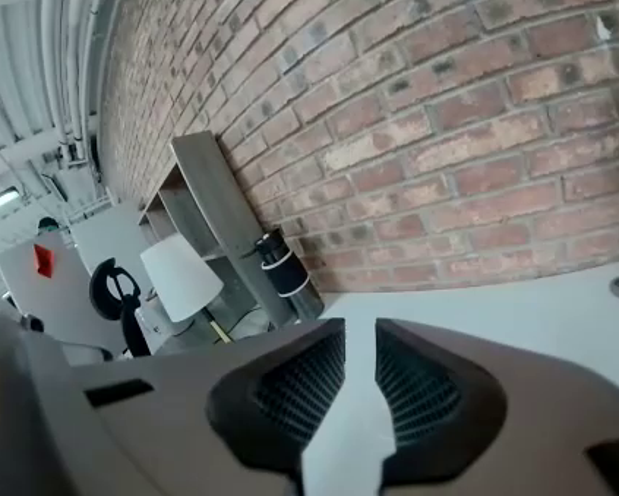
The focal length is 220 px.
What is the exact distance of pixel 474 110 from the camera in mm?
229

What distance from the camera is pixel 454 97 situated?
23.6cm

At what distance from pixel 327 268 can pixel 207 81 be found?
64.3 cm

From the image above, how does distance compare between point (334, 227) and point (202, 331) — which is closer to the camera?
point (334, 227)

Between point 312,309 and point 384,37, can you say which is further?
point 312,309

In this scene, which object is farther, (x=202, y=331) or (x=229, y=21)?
(x=202, y=331)

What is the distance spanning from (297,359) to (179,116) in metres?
0.93

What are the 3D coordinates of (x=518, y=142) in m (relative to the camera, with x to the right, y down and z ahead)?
(0.306, -0.149, 0.213)

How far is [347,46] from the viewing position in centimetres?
28.0

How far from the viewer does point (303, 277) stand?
567 mm

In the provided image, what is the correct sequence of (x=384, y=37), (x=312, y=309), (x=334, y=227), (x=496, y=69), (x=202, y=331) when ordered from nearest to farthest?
(x=496, y=69) → (x=384, y=37) → (x=334, y=227) → (x=312, y=309) → (x=202, y=331)

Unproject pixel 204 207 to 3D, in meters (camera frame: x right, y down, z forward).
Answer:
(-0.277, -0.100, 0.562)

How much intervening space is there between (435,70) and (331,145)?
0.24m

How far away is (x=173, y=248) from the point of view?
19.61 inches

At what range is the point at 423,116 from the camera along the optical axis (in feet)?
0.92

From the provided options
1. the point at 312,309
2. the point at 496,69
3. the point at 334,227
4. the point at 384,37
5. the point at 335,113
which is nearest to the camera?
the point at 496,69

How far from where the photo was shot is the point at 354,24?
251mm

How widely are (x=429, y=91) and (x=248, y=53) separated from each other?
419 millimetres

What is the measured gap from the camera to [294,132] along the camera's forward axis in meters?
0.45

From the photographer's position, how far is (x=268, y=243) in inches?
21.03

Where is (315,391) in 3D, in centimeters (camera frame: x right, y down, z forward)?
(0.1, 6.7, 9.7)

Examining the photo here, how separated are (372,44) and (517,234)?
1.368 ft

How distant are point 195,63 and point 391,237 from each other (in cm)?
74.9
